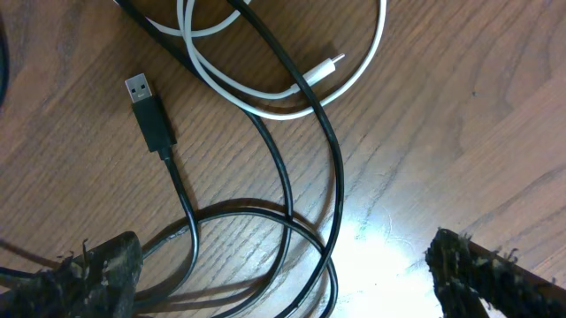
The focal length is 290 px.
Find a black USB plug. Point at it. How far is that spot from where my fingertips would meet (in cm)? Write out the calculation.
Where the fingertips would meet: at (279, 263), depth ≈ 9.5 cm
Black USB plug: at (145, 105), depth ≈ 14.7 cm
Forward = object depth - fingertip depth = 14.7 - 9.5 = 5.2 cm
Right of the fingertips ≈ -6.9 cm
Down from the fingertips ≈ -6.2 cm
Distance = sqrt(forward^2 + right^2 + down^2) = sqrt(5.2^2 + (-6.9)^2 + (-6.2)^2) = 10.6 cm
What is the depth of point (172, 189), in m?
0.163
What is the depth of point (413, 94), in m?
0.158
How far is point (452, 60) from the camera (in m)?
0.156
